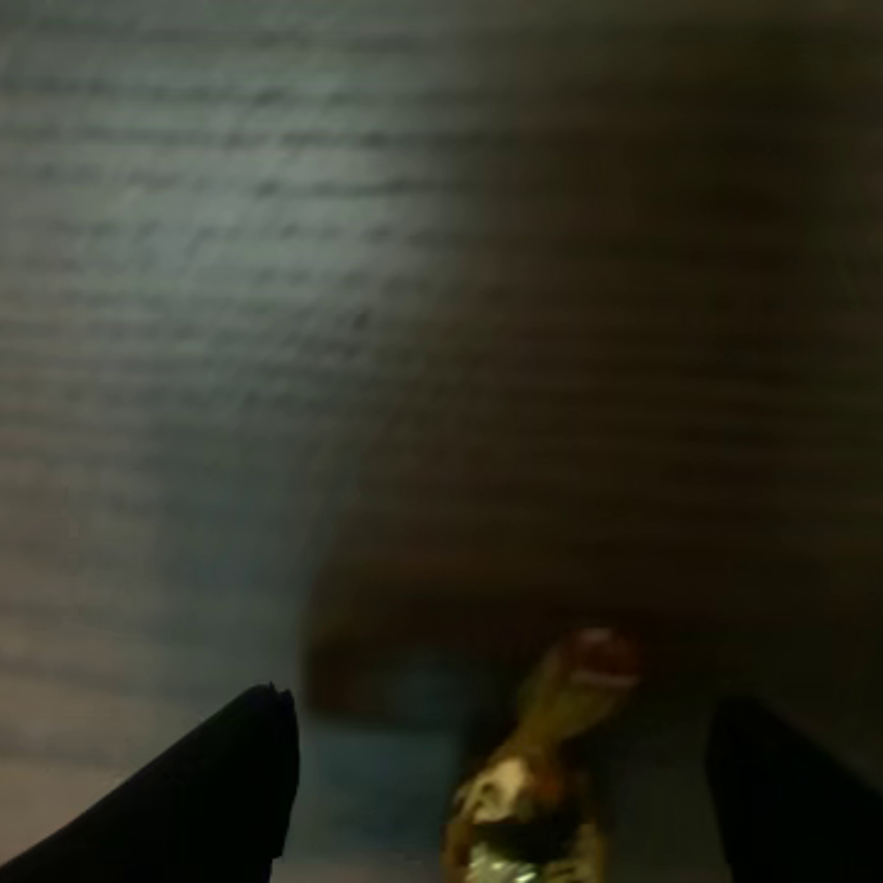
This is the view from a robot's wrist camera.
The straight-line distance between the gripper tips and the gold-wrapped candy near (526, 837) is 0.016 m.
